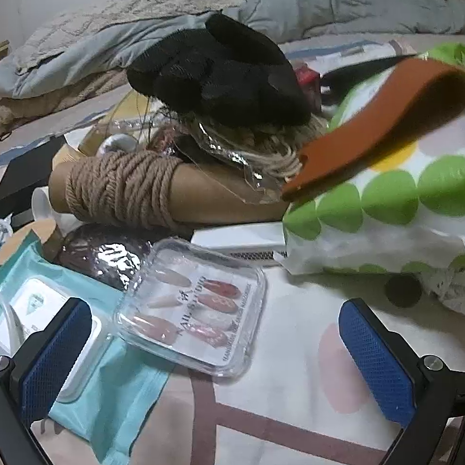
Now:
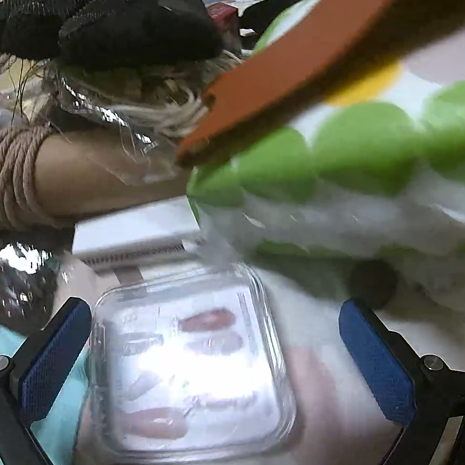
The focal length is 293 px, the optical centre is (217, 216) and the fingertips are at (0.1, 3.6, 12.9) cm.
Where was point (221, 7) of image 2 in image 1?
[306, 71]
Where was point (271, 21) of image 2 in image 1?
[344, 96]
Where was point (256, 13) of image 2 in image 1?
[333, 75]
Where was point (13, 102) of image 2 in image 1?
[132, 130]
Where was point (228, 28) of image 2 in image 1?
[311, 89]
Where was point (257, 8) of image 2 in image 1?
[334, 73]
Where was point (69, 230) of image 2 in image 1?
[183, 235]
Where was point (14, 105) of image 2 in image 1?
[132, 132]
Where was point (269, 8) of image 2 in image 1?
[344, 74]
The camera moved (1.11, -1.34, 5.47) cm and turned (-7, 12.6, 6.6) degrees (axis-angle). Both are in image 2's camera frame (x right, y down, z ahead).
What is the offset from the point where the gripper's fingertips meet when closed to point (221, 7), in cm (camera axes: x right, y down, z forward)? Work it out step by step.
In image 1: (306, 71)
Lens distortion: too large to triangulate
Depth ≈ 19.1 cm
Right of the camera ≈ 0.4 cm
Down from the camera ≈ -16.8 cm
From the fingertips = (right, down, depth) − fingertips = (0.4, -16.8, 19.1) − (0.1, 3.6, 12.9) = (0.3, -20.4, 6.2) cm
If I closed now, would that point be between the fingertips? no
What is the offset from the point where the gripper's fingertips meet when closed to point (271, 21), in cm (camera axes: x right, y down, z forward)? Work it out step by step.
In image 1: (344, 96)
Lens distortion: too large to triangulate
Depth ≈ 16.8 cm
Right of the camera ≈ 3.7 cm
Down from the camera ≈ -13.5 cm
From the fingertips = (right, down, depth) − fingertips = (3.7, -13.5, 16.8) − (0.1, 3.6, 12.9) = (3.6, -17.1, 3.9) cm
If I closed now, would that point be between the fingertips? no
